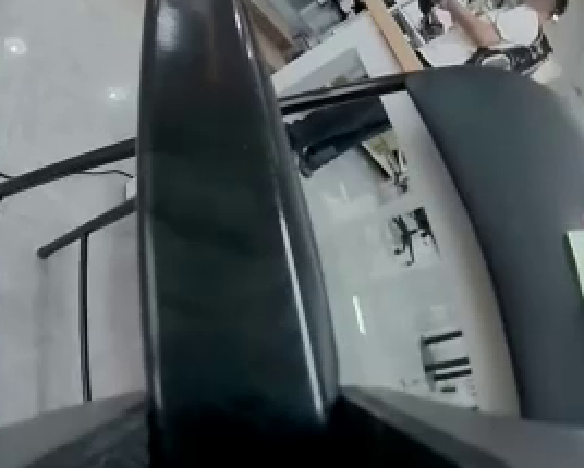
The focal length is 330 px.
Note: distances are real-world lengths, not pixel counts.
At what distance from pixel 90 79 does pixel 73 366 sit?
2.601 feet

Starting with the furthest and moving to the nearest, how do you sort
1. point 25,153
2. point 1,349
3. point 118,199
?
point 118,199 > point 25,153 > point 1,349

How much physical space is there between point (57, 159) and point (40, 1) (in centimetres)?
55.7

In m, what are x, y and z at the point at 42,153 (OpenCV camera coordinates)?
(-0.580, -0.190, 0.633)

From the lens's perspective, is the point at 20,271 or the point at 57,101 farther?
the point at 57,101

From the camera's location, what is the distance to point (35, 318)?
1.742 feet

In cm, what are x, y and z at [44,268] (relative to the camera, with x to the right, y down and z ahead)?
(-51.3, 7.6, 57.6)

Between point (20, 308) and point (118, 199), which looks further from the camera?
point (118, 199)

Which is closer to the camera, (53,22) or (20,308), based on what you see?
(20,308)

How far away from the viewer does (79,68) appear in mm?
783

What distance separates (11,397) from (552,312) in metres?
0.818

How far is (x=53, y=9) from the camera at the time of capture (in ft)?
2.398

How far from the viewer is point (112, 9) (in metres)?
0.951

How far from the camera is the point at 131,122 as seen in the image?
91.8 centimetres

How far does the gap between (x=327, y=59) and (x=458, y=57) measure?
3.624ft

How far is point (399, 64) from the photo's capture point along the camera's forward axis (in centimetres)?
44.1

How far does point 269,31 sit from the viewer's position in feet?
6.198

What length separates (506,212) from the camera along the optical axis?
0.327m

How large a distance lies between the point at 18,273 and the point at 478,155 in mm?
787

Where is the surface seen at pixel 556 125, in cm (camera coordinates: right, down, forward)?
(31.5, -12.5, 32.9)

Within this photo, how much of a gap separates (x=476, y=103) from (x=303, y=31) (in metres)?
2.237

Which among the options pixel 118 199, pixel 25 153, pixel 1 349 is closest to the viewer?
pixel 1 349

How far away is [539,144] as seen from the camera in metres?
0.330
